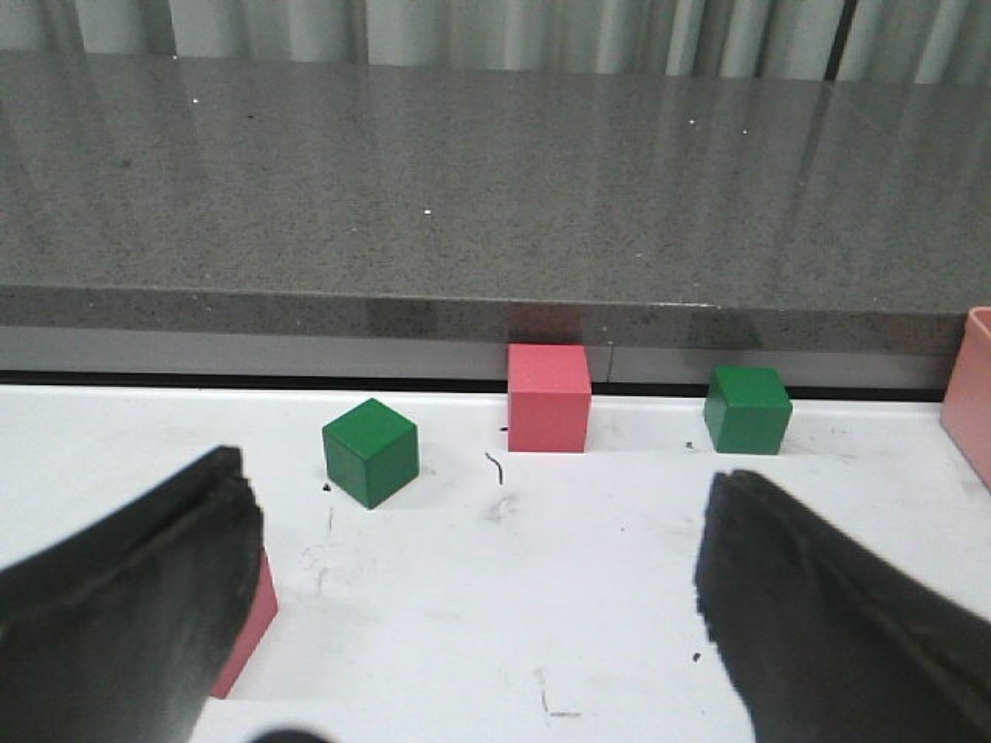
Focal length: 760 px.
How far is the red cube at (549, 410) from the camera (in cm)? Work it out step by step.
True size ≈ 8.1 cm
Edge pixels: (549, 345), (549, 451)
Apparent size = 451 − 345 = 106 px
Depth = focal length × true size / apparent size = 760 × 8.1 / 106 = 58.1 cm
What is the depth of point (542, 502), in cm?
54.1
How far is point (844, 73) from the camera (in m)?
1.122
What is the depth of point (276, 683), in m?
0.425
